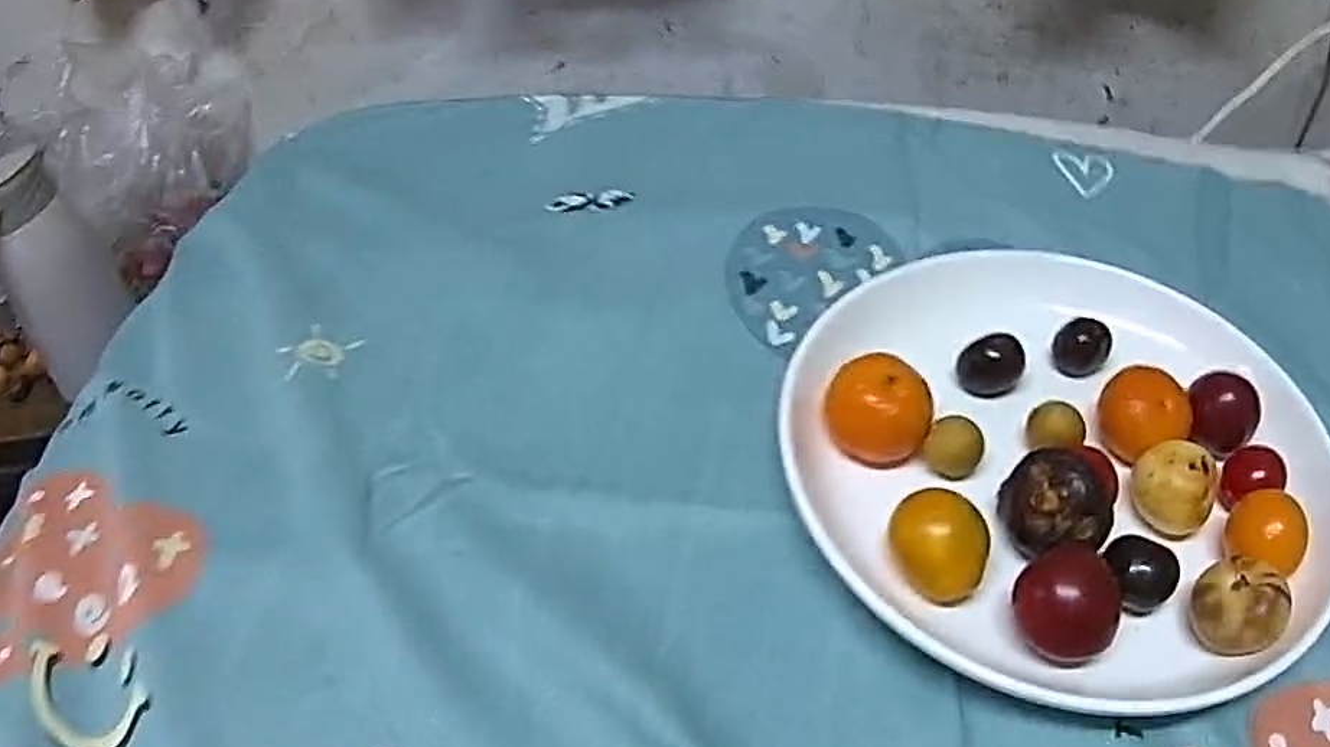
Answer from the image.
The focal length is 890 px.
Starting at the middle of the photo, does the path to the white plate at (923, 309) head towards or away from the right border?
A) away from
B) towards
B
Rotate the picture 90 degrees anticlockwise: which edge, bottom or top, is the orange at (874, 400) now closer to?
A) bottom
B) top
B
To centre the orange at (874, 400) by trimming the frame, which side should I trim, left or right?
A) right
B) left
B
